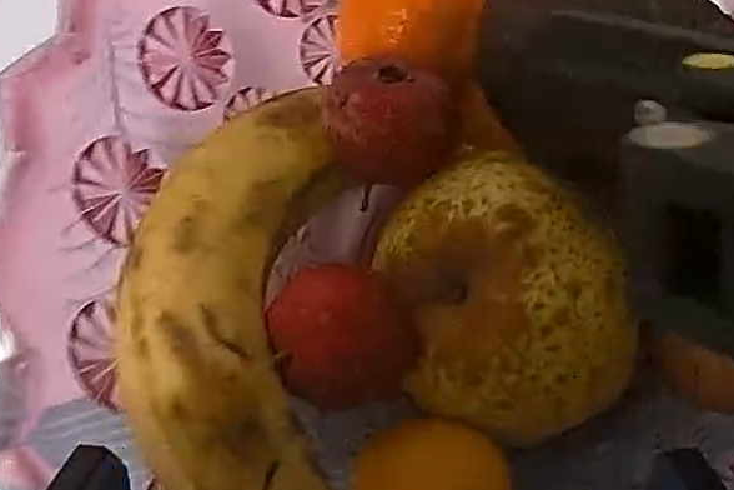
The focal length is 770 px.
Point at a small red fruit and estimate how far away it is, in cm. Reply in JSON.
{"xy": [343, 343], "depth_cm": 16.3}
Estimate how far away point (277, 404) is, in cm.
15.6
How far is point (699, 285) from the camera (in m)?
0.067
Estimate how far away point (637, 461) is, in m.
0.204
